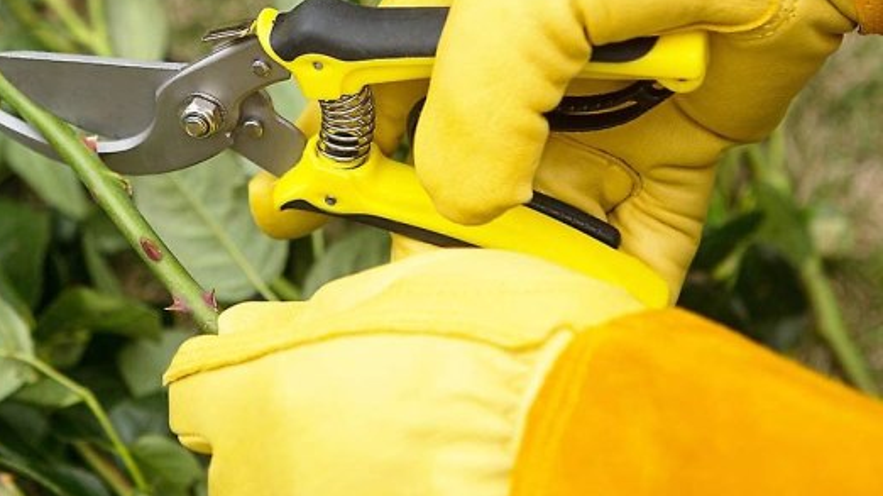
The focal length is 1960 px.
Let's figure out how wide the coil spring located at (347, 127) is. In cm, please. roughly 1.6 centimeters
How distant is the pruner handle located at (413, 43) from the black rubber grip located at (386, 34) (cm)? roughly 0.8 centimeters
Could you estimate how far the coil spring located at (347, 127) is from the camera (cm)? roughly 56.8 centimeters
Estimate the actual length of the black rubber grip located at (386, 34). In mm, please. roughly 104 millimeters
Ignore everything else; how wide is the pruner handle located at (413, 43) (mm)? roughly 19 millimeters
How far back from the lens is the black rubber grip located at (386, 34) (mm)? roughly 541 millimeters
